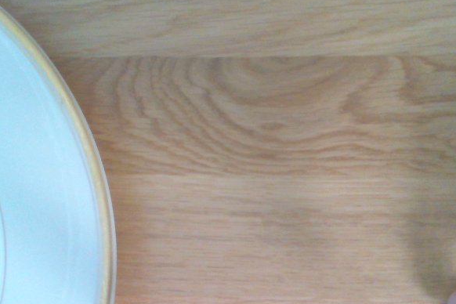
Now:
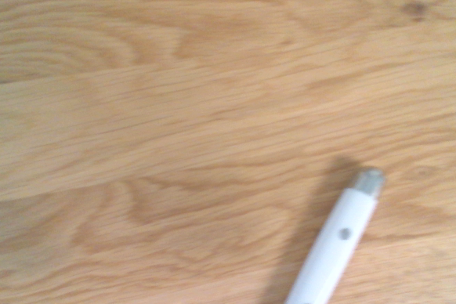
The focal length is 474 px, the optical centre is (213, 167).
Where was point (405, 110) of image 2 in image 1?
out of view
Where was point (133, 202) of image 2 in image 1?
[406, 80]
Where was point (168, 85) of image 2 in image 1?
out of view
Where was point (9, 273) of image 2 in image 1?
[278, 127]
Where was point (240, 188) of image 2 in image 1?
out of view
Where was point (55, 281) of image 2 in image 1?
[321, 143]
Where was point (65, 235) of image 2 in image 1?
[335, 100]
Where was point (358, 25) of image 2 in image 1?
out of view
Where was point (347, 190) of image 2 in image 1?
out of view
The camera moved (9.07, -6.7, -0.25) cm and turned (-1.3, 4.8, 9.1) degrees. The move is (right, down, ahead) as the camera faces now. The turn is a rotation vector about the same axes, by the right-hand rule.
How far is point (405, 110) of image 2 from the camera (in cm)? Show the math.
In image 1: out of view, so can't triangulate
Depth ≈ 22.2 cm
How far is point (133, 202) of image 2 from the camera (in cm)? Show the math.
In image 1: (406, 80)
Lens distortion: small
Corrected for the turn = (406, 80) rotated by (1.3, -4.8, -9.1) degrees = (346, 46)
Shift in x = 346 - 133 = 213 px
Pixels from centre = 346 - 213 = 133 px
Depth = (focal length · move right - pixels from centre · move ahead) / shift = (474 · 9.07 - 133 · (-0.25)) / 213 = (4299.18 - (-33.25)) / 213 = 4332.43 / 213 = 20.3 cm
